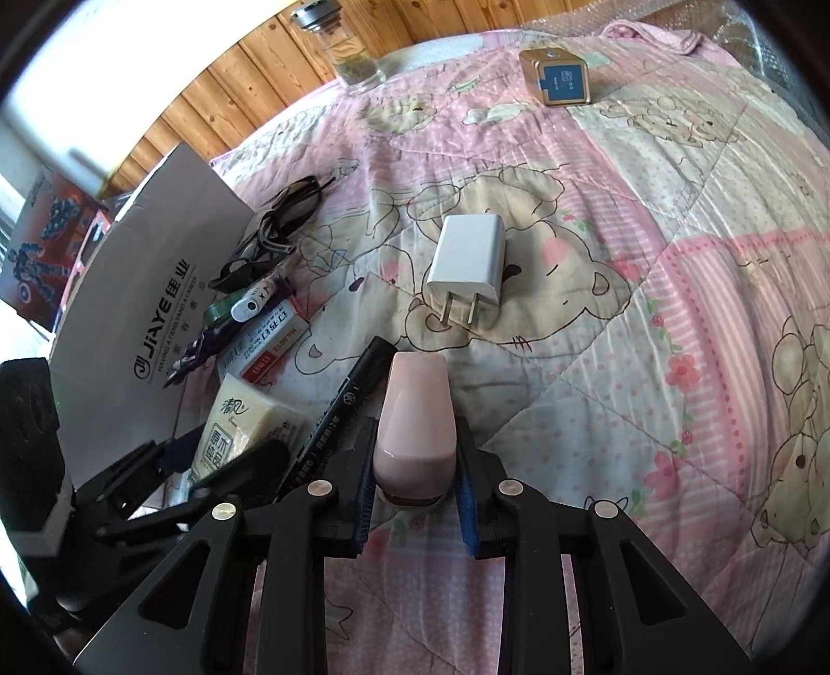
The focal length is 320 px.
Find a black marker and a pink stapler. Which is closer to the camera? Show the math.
Black marker: pixel (343, 410), depth ≈ 13.9 cm
Pink stapler: pixel (415, 421), depth ≈ 9.3 cm
Comparison: 9.3 < 13.9
Closer: pink stapler
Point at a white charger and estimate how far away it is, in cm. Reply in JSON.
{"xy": [470, 265], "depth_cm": 13.5}
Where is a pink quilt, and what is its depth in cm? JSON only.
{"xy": [675, 260], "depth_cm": 11.2}
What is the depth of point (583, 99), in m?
0.183
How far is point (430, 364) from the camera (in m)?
0.117
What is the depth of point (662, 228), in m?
0.121
